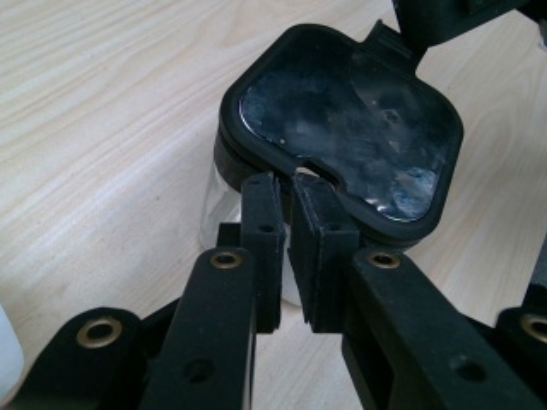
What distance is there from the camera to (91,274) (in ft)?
0.524

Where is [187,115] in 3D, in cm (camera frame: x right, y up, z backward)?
(-5.1, 5.3, -21.5)

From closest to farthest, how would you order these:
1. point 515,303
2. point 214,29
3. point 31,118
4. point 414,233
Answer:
point 414,233, point 31,118, point 515,303, point 214,29

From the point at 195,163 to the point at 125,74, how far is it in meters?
0.074

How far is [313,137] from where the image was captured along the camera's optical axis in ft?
0.368

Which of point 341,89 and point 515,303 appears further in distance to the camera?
point 515,303

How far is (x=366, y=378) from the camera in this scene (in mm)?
70

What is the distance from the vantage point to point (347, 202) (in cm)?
9.8

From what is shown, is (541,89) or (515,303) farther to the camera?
(541,89)

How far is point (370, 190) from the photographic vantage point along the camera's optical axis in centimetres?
10.8

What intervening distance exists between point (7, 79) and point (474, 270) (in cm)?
28.2

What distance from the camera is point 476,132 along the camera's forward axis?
0.920 feet

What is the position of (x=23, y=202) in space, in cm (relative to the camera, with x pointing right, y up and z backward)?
(-11.6, 0.1, -16.6)

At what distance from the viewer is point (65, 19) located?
0.741ft

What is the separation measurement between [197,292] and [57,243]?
12.8 cm

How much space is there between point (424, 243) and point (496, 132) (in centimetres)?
13.2

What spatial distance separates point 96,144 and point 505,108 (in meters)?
0.306

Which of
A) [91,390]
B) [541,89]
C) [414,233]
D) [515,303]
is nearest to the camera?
[91,390]

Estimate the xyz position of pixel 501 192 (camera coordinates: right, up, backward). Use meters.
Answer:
(0.154, 0.009, -0.257)

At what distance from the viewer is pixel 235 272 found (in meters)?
0.070

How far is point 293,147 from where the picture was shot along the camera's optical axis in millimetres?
99

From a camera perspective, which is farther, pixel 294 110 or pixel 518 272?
pixel 518 272

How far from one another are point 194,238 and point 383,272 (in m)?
0.125
